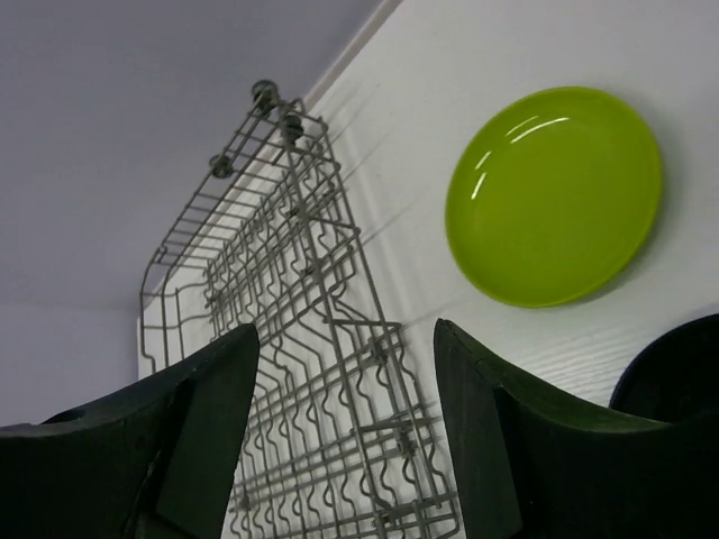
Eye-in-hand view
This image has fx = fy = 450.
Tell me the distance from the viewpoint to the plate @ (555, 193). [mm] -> about 303 mm
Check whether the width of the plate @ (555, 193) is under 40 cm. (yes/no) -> yes
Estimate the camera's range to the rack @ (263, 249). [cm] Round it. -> about 61 cm
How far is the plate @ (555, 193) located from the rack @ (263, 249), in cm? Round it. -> about 41 cm
